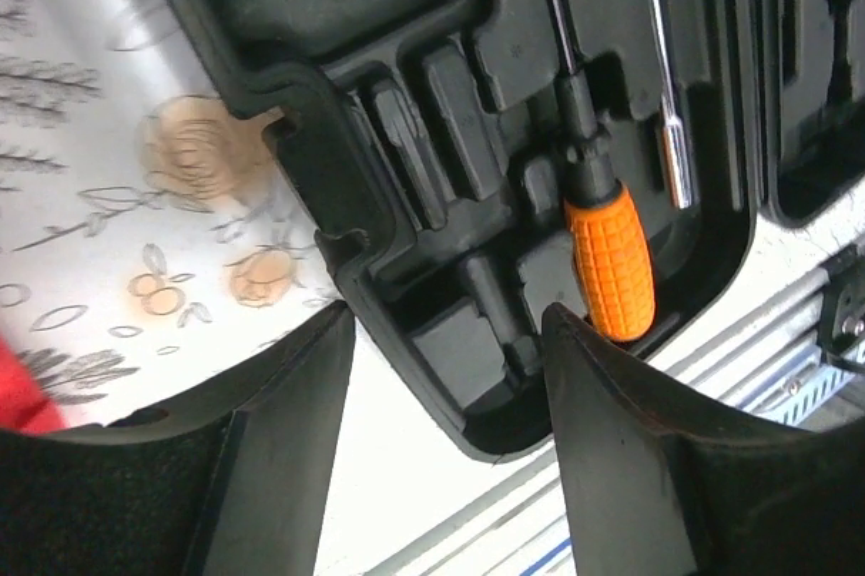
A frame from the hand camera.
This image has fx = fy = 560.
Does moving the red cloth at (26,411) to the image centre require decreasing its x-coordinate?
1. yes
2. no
2.
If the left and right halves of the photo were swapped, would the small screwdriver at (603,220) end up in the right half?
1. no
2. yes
1.
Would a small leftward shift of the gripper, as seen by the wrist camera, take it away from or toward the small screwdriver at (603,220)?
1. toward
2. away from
2.
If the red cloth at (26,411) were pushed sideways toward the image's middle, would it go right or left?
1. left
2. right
2.
